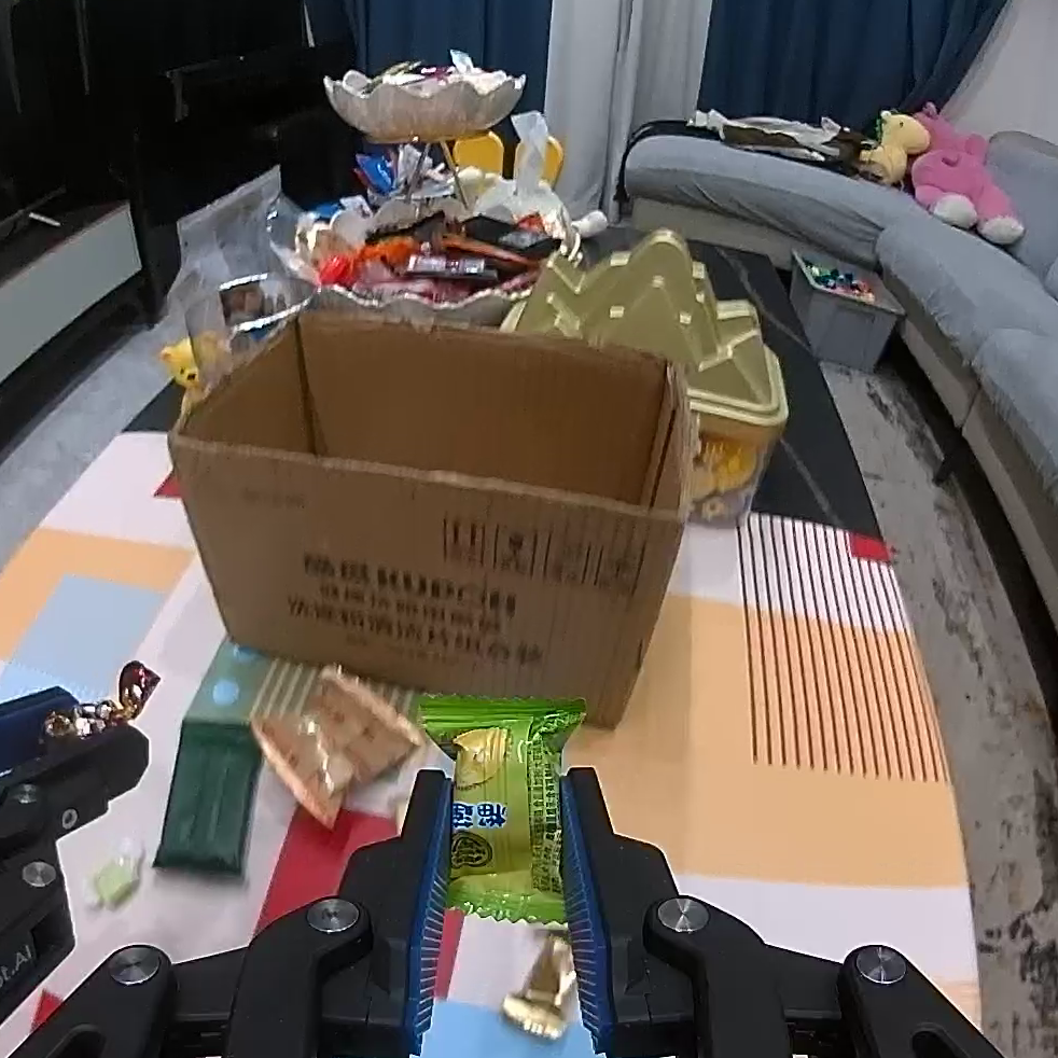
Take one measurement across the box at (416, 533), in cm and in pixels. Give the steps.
Physical size ~ 20.6 cm
Edge pixels: (387, 683), (458, 327)
Size in pixels = sqrt((458 - 387)**2 + (683 - 327)**2) = 363 px
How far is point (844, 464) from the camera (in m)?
0.546
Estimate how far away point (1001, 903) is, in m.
0.638
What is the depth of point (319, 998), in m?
0.063
